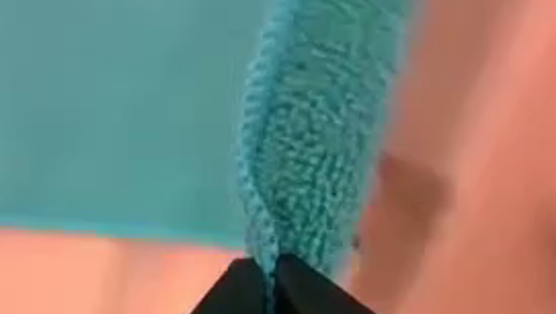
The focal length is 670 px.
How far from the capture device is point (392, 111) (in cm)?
20.7

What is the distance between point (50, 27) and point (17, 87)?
0.023m

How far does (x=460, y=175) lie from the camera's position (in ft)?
0.669

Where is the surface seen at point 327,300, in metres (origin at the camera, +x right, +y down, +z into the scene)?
(0.006, 0.019, 0.087)

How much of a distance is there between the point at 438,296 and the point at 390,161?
1.66 inches

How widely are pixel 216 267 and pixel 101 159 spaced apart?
0.051 m

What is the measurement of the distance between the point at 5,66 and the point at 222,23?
0.076m

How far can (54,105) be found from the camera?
8.46 inches

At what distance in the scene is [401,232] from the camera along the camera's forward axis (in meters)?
0.204

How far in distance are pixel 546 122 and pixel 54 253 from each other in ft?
0.515

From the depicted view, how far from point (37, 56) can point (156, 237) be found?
0.073 metres

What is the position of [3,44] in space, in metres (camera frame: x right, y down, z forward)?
(-0.094, -0.039, 0.218)

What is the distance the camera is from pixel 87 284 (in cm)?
21.0

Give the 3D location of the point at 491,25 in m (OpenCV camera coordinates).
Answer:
(0.062, -0.039, 0.206)

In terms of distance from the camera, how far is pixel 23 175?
21.4cm

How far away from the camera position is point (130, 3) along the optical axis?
215 millimetres

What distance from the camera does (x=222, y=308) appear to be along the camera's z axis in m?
0.083

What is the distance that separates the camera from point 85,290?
0.690ft
